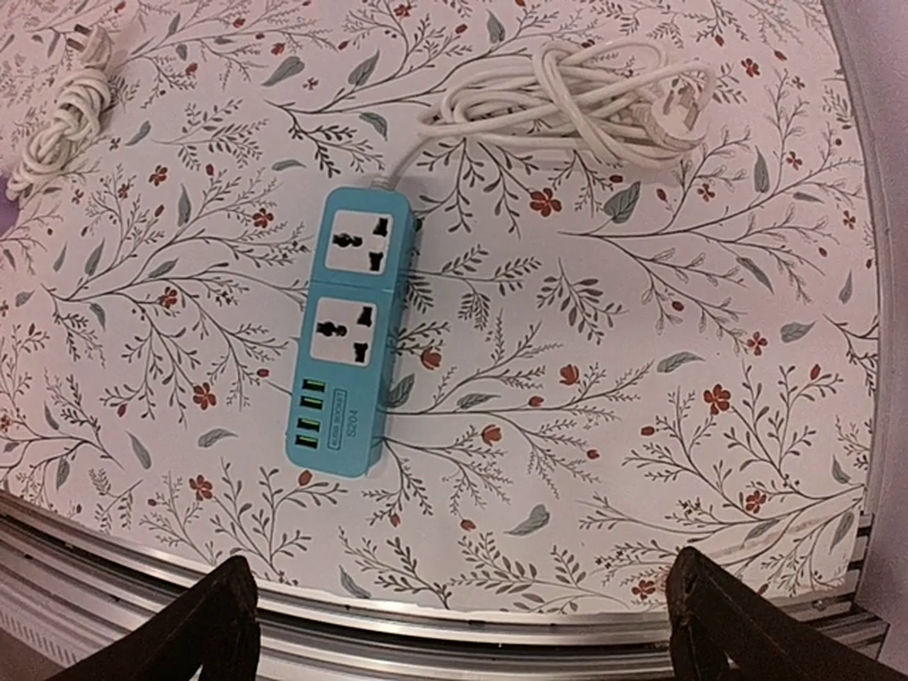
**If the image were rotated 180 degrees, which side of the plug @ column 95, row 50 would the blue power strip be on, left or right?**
Left.

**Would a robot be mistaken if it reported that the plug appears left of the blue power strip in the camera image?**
No.

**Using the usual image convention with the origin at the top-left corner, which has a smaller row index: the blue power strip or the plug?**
The plug.

